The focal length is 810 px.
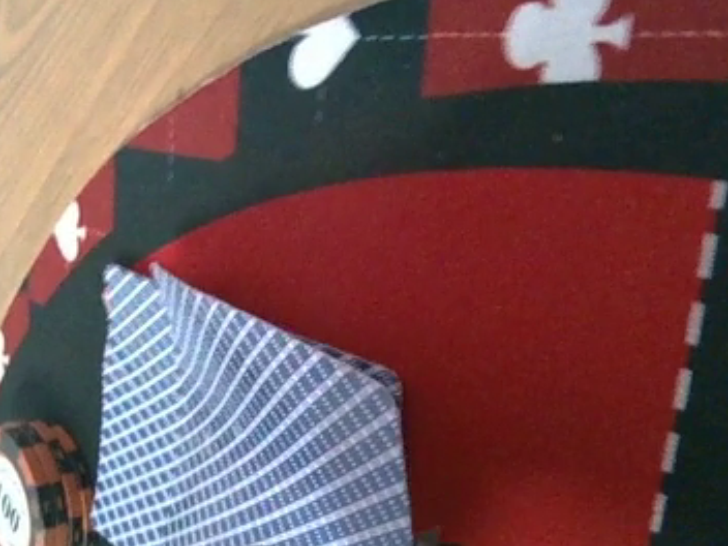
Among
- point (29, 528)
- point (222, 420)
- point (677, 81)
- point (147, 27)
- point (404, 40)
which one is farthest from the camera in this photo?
point (29, 528)

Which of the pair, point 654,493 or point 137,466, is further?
point 137,466

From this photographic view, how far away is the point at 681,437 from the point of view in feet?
0.302

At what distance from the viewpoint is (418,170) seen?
0.116 metres

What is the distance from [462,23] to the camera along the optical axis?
0.359ft

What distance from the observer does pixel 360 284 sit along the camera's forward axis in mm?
125

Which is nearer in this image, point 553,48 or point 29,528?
point 553,48

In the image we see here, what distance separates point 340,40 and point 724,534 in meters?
0.086

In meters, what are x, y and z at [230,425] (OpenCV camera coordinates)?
(-0.024, 0.027, 0.141)

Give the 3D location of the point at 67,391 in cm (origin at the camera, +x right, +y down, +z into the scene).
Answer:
(-7.3, 2.9, 19.6)

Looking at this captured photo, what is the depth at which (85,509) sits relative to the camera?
0.189 meters

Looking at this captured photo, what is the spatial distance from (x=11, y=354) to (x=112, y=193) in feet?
0.240

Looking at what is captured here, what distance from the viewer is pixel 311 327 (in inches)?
5.25

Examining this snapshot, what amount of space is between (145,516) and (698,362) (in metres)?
0.119

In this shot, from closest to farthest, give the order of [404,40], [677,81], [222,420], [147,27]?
[677,81]
[404,40]
[222,420]
[147,27]

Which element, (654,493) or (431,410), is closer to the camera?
(654,493)

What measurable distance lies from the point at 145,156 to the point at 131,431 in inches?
2.27

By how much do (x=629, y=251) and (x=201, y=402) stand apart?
0.280 ft

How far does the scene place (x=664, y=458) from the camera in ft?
0.307

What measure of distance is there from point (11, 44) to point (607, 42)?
0.168 m

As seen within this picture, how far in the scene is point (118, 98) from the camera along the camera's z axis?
17.5 cm

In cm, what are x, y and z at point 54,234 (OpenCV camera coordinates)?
(-7.5, -0.9, 19.5)

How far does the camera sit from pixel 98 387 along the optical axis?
0.185m
